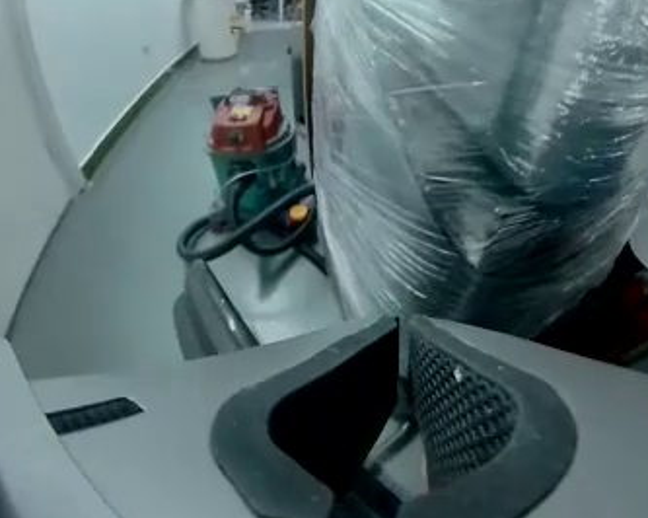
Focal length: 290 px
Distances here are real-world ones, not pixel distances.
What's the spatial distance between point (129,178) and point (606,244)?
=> 1.785 m
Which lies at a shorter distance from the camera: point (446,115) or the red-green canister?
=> point (446,115)
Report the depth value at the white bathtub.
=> not in frame
